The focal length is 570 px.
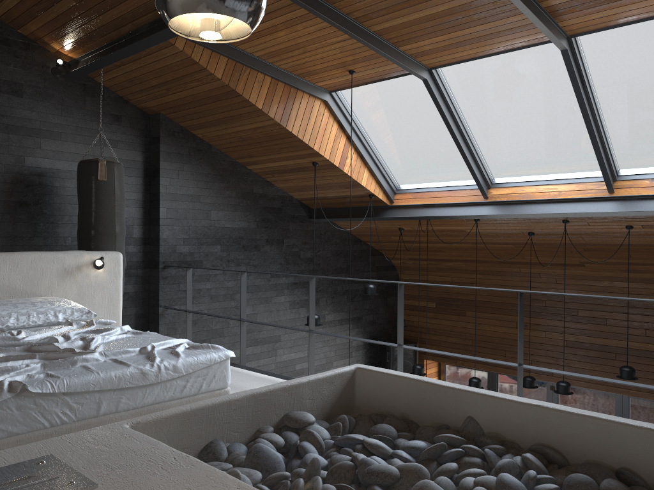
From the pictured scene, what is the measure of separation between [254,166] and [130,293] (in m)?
2.17

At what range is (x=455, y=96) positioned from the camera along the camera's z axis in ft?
18.7

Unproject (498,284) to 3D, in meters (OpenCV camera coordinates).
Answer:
(2.59, 0.62, 8.54)

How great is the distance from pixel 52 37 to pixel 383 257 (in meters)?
5.81

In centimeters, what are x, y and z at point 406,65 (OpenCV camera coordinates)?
(73, -163, 518)

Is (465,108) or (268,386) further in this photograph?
(465,108)

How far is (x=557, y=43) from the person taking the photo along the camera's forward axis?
174 inches

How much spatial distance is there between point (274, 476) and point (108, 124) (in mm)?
5140

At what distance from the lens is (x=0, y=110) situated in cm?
531

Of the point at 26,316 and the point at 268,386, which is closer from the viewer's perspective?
the point at 268,386

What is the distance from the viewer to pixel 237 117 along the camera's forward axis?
596 cm

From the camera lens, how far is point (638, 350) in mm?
7261

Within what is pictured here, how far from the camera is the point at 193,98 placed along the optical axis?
5803 mm

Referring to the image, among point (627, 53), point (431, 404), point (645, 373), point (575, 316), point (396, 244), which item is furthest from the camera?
point (396, 244)

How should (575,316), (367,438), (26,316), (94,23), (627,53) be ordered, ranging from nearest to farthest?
(367,438) → (26,316) → (627,53) → (94,23) → (575,316)

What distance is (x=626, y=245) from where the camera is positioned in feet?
21.2

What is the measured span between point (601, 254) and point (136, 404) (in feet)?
19.9

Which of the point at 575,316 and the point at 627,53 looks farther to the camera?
the point at 575,316

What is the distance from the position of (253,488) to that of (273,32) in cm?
433

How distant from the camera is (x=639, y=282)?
7.16 metres

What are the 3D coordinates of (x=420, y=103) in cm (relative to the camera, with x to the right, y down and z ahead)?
(99, -148, 599)

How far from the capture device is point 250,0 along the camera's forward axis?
0.68 meters

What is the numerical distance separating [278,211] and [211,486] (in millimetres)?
6311
